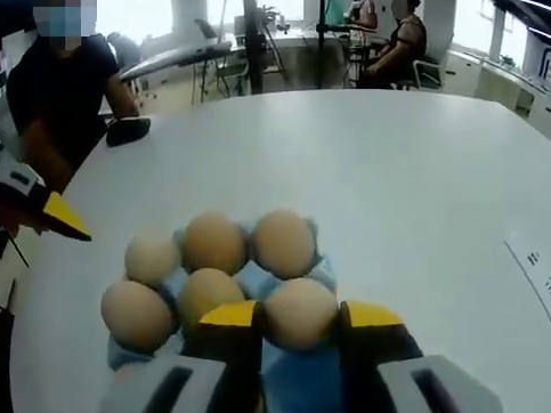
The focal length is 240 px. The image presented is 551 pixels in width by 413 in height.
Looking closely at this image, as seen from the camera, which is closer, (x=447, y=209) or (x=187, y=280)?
(x=187, y=280)

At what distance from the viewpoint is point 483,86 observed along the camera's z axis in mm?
1701

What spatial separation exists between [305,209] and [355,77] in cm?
214.4

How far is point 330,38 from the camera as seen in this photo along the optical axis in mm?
1445

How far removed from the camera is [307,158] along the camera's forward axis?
0.953 ft

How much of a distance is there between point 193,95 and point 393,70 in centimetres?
235.9

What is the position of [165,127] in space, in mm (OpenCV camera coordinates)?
(-209, -144, 401)

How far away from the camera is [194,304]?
11.5 centimetres

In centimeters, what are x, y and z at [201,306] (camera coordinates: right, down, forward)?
(-3.9, 5.1, 11.3)

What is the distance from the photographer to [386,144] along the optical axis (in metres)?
0.307

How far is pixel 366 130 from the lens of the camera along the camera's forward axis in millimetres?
339

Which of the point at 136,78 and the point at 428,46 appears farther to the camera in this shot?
the point at 428,46

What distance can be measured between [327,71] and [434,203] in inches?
69.22

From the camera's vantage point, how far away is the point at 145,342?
10.3cm

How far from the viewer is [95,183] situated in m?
0.294

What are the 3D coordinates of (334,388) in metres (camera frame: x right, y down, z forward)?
(0.027, 0.093, 0.094)

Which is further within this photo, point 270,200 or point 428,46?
point 428,46

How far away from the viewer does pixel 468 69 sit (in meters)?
1.758

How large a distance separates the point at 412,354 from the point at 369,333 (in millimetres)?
20

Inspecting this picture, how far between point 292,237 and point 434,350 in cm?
13.1

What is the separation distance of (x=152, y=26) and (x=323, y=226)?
4566 millimetres

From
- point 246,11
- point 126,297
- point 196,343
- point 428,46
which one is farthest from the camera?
point 428,46

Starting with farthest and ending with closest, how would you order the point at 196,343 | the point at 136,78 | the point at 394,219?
the point at 136,78 > the point at 394,219 > the point at 196,343
